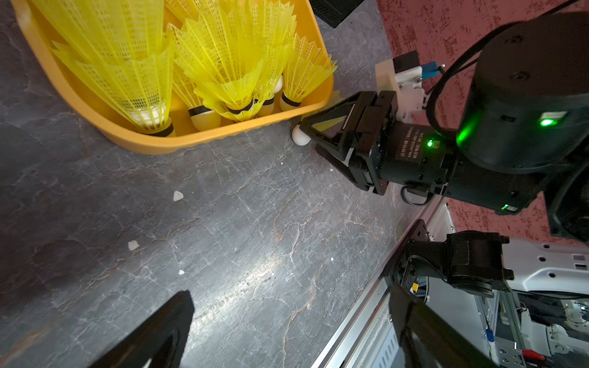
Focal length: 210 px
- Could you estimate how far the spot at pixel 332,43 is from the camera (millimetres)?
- 385 millimetres.
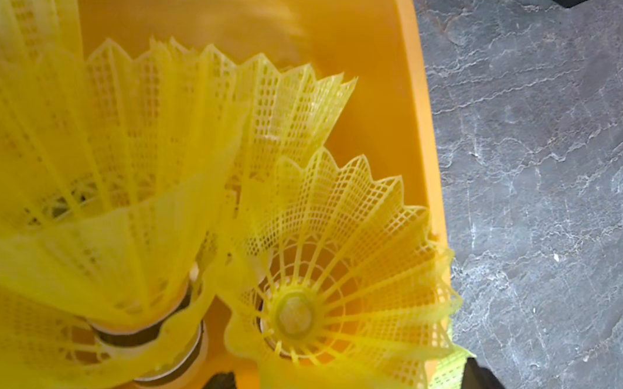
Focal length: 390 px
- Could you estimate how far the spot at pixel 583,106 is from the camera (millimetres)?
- 227 millimetres.
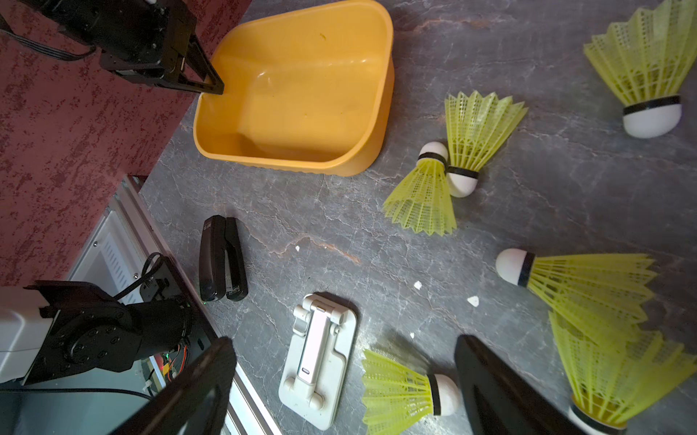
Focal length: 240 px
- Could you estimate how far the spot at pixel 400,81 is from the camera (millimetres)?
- 281 millimetres.
